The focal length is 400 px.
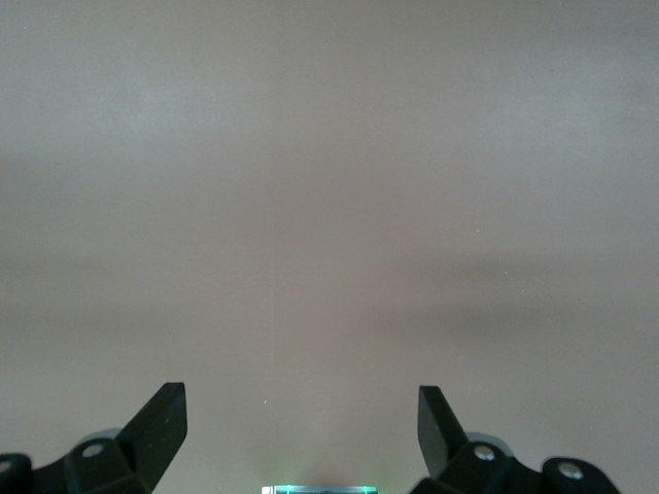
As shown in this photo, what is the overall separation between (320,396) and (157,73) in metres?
0.534

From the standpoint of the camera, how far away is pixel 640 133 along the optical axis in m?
0.565

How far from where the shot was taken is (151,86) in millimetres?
541

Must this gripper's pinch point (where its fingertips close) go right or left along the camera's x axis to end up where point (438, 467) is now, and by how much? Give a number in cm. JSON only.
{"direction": "right", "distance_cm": 4.4}

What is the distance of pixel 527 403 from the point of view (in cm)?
64.5

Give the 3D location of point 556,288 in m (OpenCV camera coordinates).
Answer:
(0.345, 0.062, 0.608)

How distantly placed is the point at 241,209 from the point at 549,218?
0.453m

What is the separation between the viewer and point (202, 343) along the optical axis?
61.6cm

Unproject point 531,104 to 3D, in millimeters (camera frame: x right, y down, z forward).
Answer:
(280, -203, 555)

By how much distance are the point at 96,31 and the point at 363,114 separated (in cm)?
37.5

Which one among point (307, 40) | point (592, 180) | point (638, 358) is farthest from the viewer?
point (638, 358)

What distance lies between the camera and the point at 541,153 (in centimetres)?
56.9

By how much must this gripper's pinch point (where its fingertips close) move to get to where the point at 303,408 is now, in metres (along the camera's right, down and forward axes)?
(-0.036, 0.198, 0.477)

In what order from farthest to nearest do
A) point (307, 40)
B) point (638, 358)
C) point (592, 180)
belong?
point (638, 358), point (592, 180), point (307, 40)

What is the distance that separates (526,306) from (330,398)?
0.341m

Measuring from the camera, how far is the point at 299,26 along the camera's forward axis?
529 mm

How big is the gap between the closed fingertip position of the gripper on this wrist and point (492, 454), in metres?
0.081

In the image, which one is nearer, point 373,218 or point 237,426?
point 373,218

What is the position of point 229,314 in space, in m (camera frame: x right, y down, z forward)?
(-0.157, 0.100, 0.608)

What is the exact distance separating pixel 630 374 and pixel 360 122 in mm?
588

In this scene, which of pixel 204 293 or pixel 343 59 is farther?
pixel 204 293

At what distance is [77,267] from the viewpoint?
1.931 feet

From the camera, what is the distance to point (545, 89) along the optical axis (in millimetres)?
552

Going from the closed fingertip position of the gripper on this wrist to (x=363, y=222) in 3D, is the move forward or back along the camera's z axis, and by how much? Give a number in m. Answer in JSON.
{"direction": "forward", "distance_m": 0.420}

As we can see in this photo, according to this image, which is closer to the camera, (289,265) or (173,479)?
(289,265)

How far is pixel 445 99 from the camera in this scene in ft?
1.810

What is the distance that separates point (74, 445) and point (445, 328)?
630 mm
